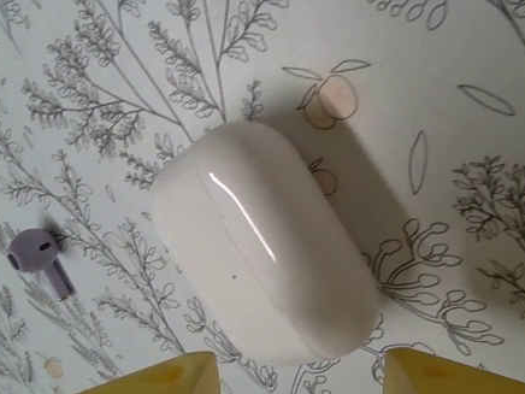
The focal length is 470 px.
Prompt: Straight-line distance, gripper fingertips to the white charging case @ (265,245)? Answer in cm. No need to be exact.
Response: 3 cm

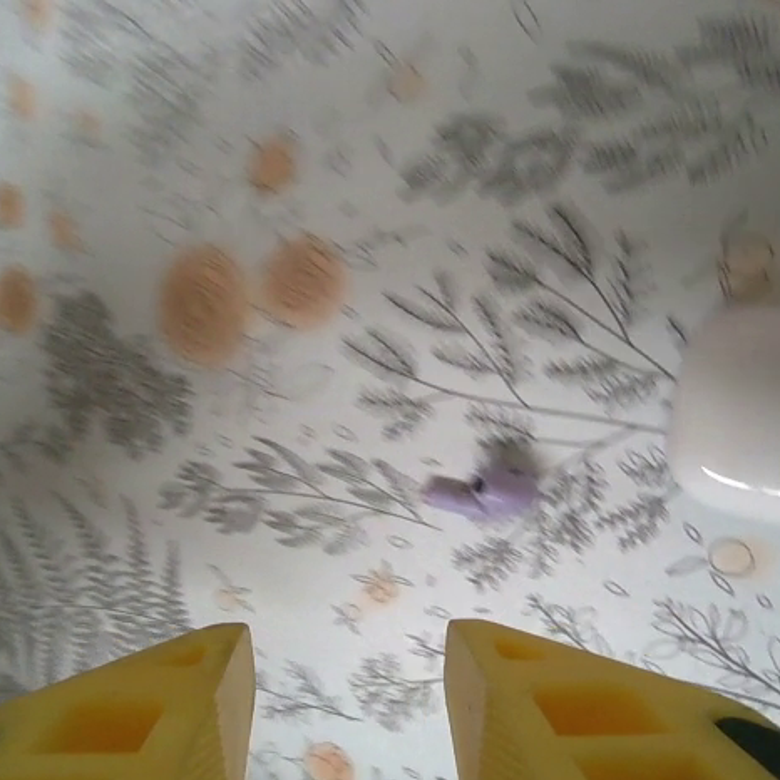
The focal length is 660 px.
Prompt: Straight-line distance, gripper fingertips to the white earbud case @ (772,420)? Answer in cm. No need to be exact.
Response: 10 cm

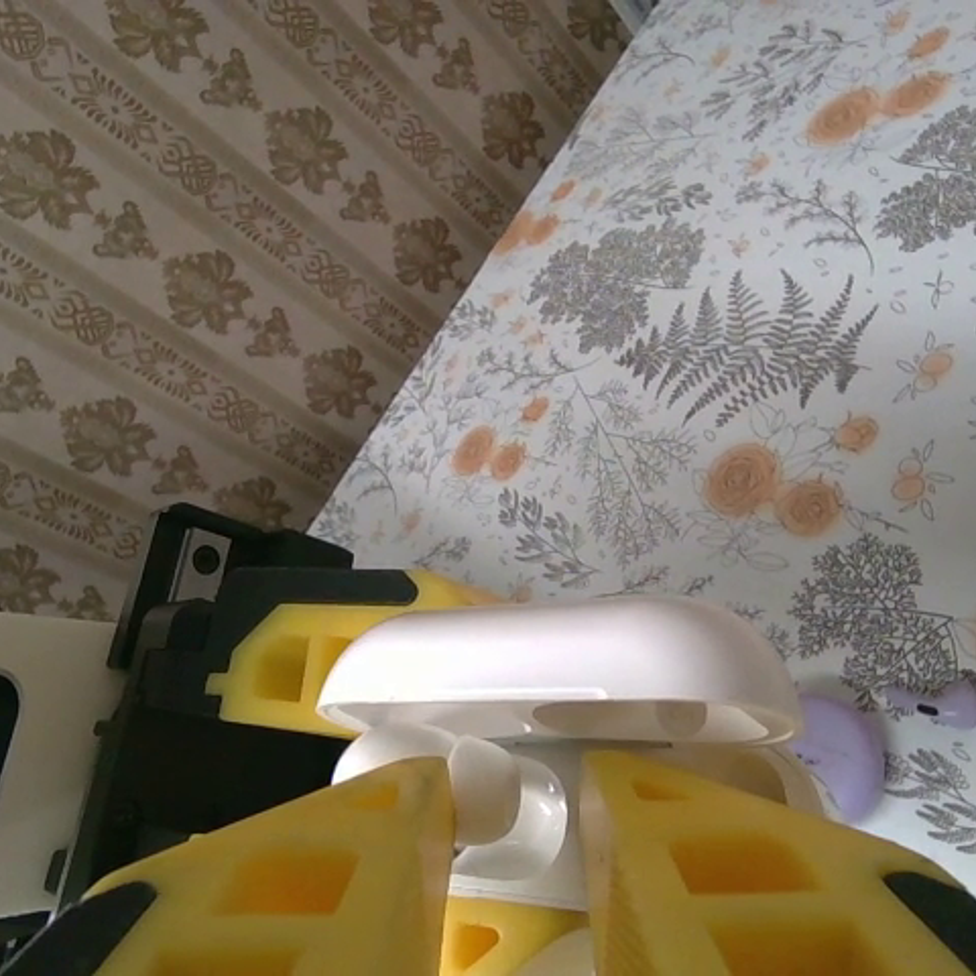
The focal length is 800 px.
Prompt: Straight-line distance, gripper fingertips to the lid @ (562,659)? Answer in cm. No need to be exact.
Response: 2 cm

